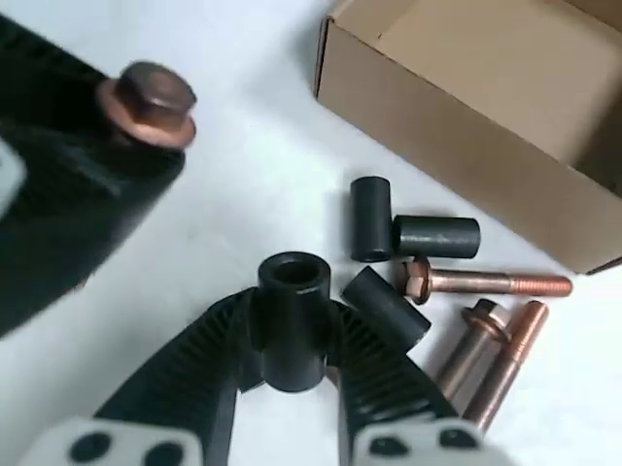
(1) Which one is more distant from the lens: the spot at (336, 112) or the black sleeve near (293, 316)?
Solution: the spot at (336, 112)
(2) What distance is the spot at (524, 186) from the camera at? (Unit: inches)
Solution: 8 in
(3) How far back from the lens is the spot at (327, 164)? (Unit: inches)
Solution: 9 in
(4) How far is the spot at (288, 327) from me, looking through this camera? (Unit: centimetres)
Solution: 12 cm
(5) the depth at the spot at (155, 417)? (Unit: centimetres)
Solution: 8 cm
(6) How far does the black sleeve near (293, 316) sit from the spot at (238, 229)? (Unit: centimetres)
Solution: 9 cm
